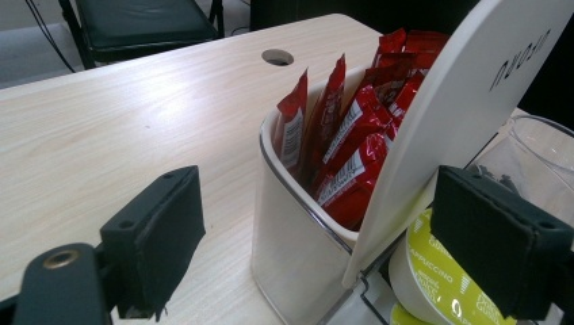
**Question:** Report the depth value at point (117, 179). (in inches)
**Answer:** 10.3 inches

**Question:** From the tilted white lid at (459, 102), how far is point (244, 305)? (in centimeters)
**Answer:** 19.5 centimeters

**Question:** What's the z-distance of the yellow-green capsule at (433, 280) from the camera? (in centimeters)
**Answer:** 11.8 centimeters

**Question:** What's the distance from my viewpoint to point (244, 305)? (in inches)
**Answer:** 8.2 inches

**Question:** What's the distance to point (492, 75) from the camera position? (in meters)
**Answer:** 0.076 meters

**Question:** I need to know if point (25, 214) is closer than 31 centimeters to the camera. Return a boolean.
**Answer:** true

